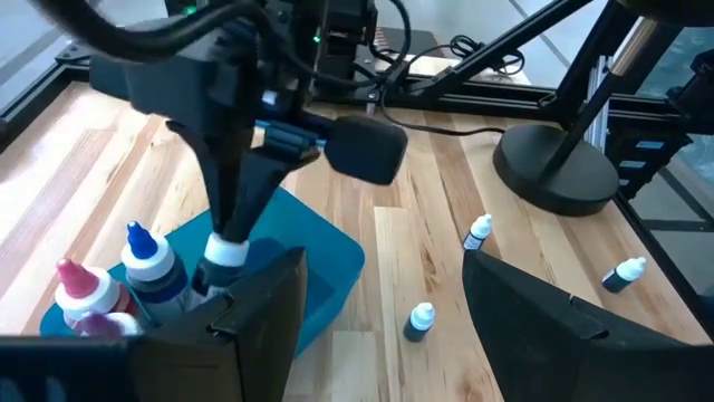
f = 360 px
* **TCP correction for the white-capped bottle located at (x=628, y=271):** 24.6cm to the right, 12.2cm down.
* **gripper approach offset of the white-capped bottle located at (x=628, y=271):** 20.3cm.
